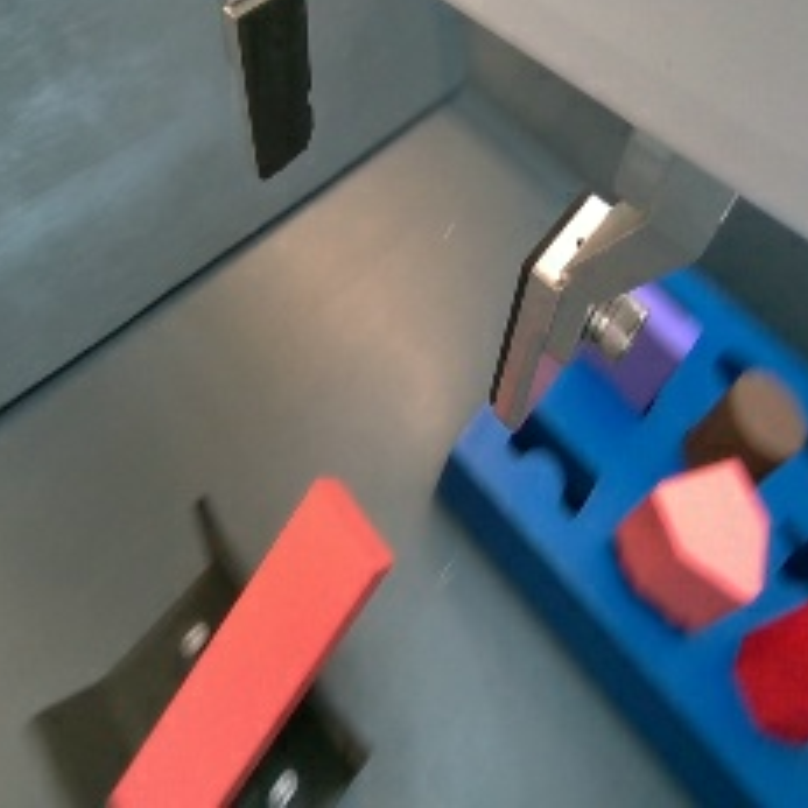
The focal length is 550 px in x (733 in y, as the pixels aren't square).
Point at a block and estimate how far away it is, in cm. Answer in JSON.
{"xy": [257, 648], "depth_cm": 23.5}
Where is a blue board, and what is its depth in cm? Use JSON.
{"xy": [589, 561], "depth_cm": 30.5}
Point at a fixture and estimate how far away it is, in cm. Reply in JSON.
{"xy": [127, 711], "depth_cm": 28.5}
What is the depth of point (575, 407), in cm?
35.0
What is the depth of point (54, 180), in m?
0.360
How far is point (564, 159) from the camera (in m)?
0.519
